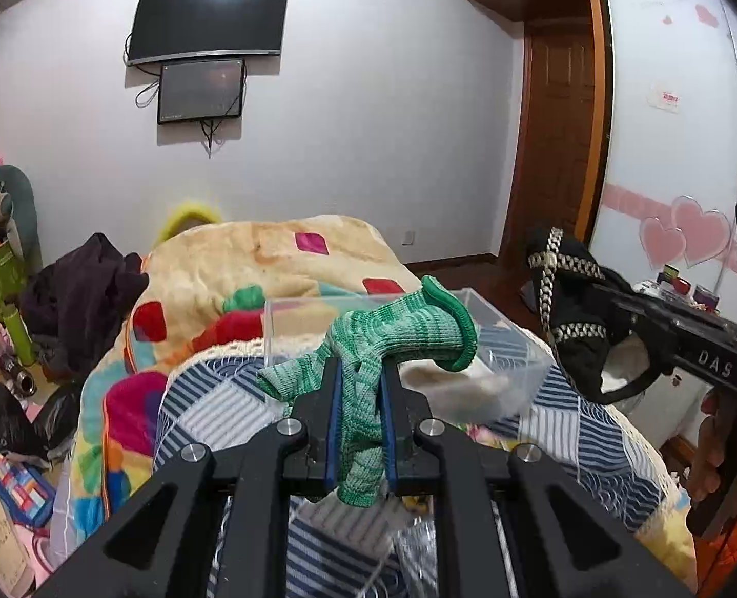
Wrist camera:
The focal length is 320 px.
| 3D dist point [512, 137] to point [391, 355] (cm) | 243.9 |
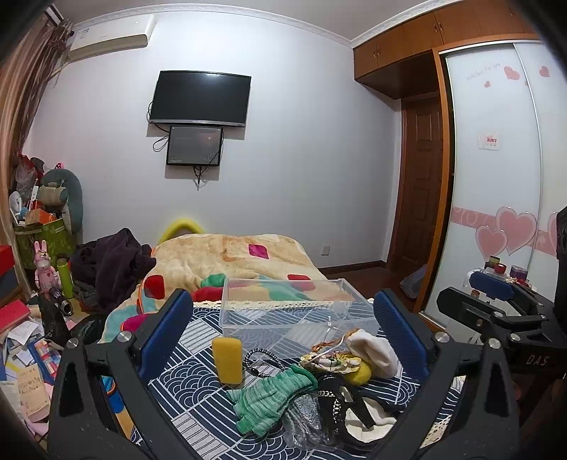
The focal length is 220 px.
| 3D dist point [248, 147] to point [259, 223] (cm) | 61.5 |
